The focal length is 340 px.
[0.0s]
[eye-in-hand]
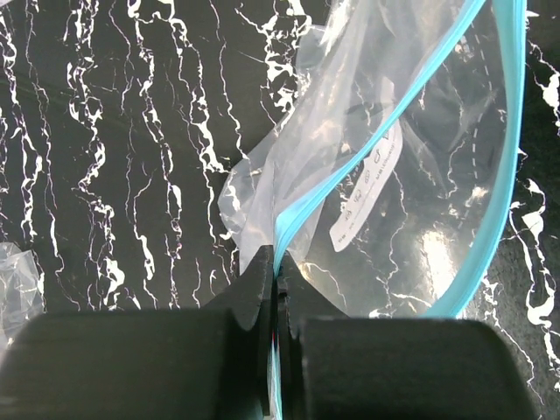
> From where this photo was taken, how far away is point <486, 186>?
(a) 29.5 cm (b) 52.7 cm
(a)
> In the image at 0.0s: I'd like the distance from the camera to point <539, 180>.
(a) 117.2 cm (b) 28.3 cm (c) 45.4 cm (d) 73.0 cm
(b)
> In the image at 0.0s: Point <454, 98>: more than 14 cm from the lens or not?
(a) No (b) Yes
(b)
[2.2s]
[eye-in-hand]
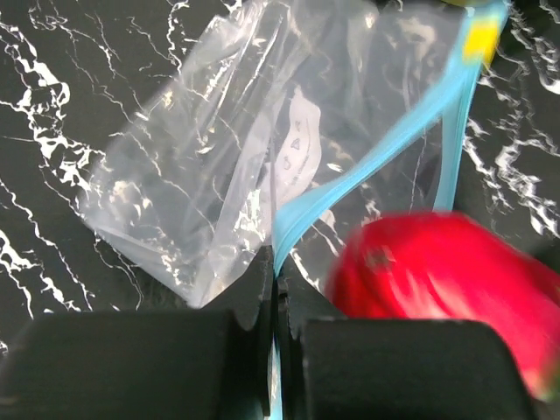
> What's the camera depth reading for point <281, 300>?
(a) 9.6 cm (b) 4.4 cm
(a)
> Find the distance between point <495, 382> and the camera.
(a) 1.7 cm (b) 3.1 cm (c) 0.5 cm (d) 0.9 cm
(b)
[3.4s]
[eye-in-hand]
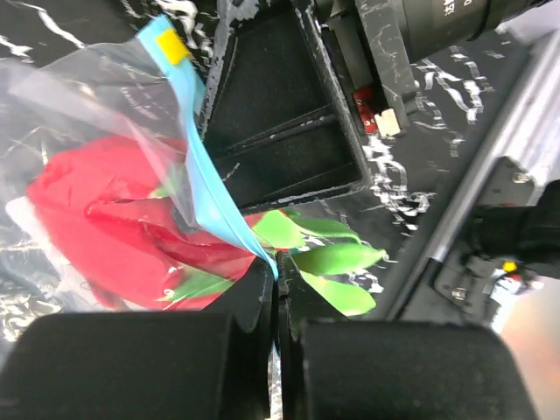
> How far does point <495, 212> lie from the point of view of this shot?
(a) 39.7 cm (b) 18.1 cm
(a)
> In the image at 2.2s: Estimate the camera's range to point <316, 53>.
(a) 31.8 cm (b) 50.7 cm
(a)
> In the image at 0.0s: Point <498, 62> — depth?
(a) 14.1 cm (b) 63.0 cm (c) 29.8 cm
(c)
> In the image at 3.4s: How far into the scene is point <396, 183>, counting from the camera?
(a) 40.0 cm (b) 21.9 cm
(a)
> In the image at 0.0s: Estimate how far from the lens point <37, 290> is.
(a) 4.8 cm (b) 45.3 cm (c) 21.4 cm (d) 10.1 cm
(b)
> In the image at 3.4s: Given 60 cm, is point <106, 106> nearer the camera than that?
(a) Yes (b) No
(a)
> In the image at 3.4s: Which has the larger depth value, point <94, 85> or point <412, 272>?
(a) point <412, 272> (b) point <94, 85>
(a)
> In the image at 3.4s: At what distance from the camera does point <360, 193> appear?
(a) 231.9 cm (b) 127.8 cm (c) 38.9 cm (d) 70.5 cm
(c)
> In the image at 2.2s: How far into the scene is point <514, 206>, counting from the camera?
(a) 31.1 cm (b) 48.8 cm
(a)
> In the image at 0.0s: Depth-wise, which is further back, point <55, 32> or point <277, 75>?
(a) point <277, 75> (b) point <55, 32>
(b)
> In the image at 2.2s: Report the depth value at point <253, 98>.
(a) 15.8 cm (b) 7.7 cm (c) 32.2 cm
(c)
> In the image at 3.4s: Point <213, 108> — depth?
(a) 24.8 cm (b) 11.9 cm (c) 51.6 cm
(b)
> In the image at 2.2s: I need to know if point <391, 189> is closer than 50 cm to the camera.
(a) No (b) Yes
(b)
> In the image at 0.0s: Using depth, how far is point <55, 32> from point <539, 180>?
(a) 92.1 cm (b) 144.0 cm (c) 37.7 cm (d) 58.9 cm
(d)
